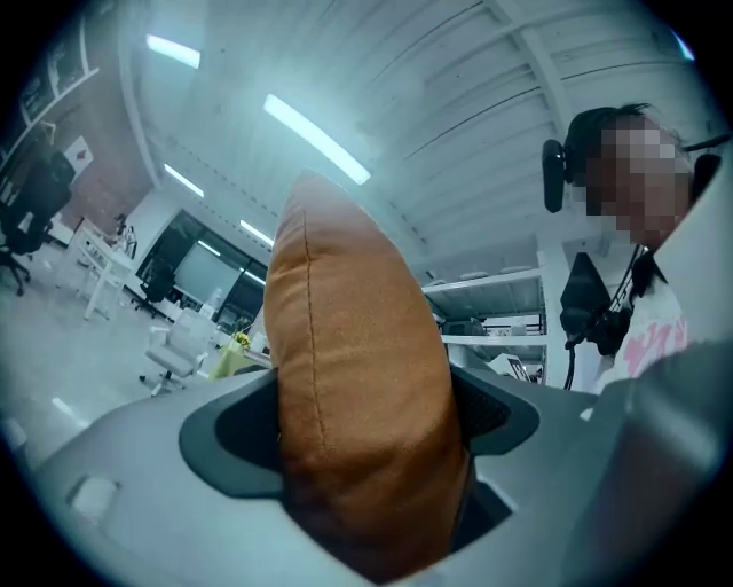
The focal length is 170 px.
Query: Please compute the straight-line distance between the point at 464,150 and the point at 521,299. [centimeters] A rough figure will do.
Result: 133
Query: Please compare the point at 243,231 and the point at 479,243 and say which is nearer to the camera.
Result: point at 479,243
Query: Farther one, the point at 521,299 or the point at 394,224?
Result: point at 394,224
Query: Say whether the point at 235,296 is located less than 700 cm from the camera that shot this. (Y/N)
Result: Y
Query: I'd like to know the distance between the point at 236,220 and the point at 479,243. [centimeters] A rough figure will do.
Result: 487
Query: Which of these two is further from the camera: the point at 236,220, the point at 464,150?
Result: point at 236,220
